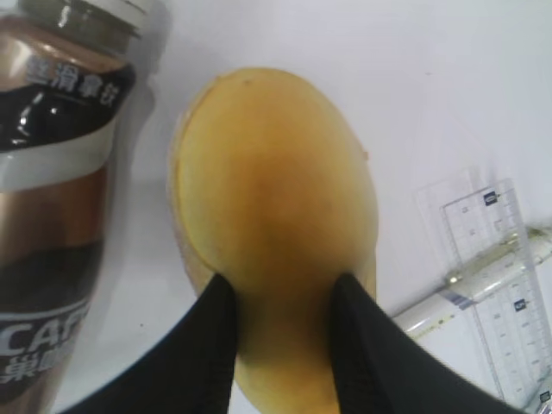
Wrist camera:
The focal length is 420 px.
<question>Does the camera see the point at column 443, row 188 from a shorter distance than the golden bread at column 271, row 198? Reply YES or NO.</question>
<answer>NO</answer>
<question>distance the golden bread at column 271, row 198 and the point at column 498, row 65</question>
<answer>11.3 cm</answer>
<question>how far away is the point at column 395, row 297 from the camera in this shot</question>
<answer>17.7 cm</answer>
